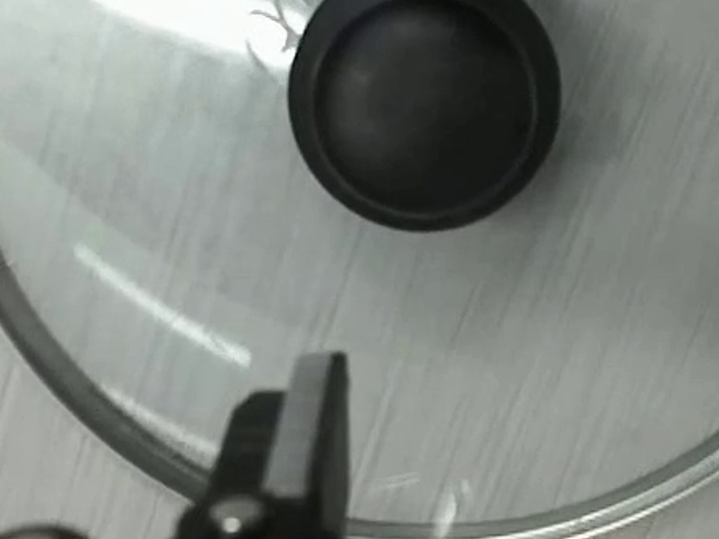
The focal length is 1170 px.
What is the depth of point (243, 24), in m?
0.288
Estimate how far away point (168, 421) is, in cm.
31.4
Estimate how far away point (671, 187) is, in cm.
29.7
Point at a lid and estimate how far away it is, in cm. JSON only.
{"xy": [437, 13], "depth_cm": 24.2}
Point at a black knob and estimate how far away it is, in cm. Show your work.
Position in the image: (423, 90)
Opposite edges: (289, 94), (558, 94)
Span in the image = 558 − 289 = 269 px
Real span ≈ 5.8 cm
Distance = focal length × real span ÷ span in the image = 1170 × 5.8 ÷ 269 = 25.2 cm
